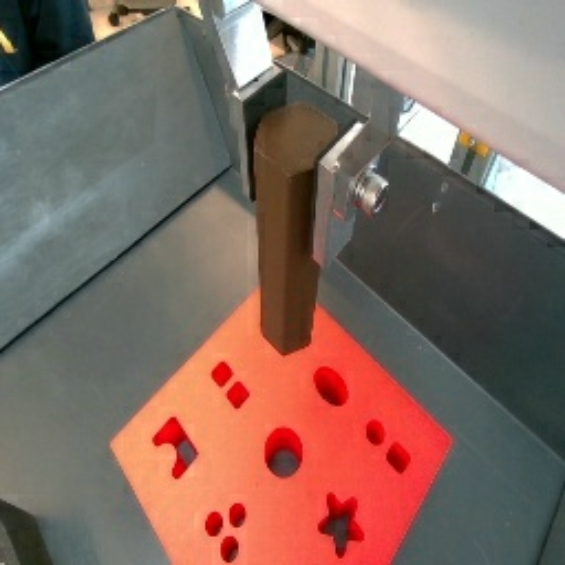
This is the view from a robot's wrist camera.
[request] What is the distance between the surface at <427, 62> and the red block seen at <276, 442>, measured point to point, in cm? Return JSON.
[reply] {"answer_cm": 31.8}
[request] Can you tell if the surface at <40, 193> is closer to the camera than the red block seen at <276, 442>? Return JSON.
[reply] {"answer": false}
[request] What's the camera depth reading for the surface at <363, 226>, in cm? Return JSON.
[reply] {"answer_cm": 42.3}
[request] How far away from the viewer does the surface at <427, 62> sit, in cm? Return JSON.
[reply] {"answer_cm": 6.7}
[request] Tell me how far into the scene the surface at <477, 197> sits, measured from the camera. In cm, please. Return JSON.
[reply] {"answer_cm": 29.5}
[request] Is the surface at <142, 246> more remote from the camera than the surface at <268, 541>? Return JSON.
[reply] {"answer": true}
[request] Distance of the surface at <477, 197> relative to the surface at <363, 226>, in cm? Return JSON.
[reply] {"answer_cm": 14.5}
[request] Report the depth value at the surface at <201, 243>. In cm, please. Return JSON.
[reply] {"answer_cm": 50.6}
